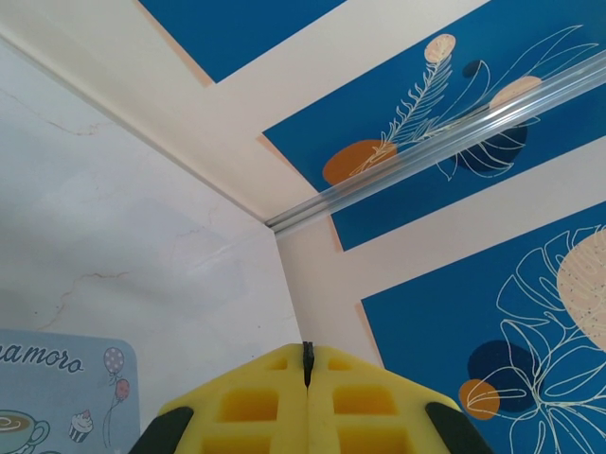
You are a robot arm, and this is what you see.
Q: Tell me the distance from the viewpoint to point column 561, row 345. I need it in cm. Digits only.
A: 59.3
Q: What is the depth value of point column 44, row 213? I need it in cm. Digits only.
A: 33.6
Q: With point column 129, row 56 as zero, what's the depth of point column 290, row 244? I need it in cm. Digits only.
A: 42.2
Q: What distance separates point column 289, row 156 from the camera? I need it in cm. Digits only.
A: 71.2
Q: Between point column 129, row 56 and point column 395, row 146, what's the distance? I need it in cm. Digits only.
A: 51.8
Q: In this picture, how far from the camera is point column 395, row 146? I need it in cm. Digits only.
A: 77.5
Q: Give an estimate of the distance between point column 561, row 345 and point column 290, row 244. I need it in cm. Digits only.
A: 55.2
